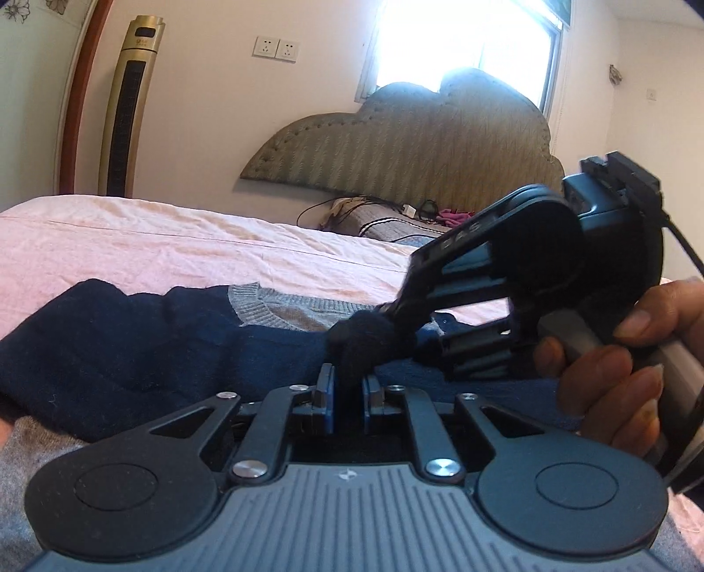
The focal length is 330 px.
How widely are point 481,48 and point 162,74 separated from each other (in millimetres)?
1422

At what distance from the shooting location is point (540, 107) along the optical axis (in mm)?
1402

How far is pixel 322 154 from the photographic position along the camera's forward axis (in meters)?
1.178

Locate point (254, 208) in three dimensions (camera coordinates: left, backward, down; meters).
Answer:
(0.359, -1.217, -0.326)

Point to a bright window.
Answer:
(462, 39)

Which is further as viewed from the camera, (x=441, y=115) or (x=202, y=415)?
(x=441, y=115)

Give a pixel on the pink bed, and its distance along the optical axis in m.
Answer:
[176,246], 0.352 m

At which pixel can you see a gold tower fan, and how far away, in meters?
(128, 110), 0.728 meters

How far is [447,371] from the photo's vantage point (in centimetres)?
18.0

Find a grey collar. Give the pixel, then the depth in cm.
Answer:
(281, 307), 27.8 cm

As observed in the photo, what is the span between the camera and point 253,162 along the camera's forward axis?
1117mm

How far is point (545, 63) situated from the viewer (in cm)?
129.3

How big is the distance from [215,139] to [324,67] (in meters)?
0.502

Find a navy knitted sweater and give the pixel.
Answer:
(131, 343)

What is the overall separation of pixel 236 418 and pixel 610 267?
0.539 ft

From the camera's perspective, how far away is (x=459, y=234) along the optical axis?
13.8 cm

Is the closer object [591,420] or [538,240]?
[591,420]

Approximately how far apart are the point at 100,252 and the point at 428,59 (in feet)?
4.795

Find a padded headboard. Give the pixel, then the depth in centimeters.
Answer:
[396,144], 123.6 centimeters

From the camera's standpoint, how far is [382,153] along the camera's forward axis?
1240mm

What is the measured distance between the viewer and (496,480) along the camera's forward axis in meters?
0.052

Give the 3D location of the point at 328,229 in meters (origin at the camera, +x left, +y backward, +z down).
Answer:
(0.067, -1.165, -0.225)

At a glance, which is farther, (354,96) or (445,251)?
(354,96)
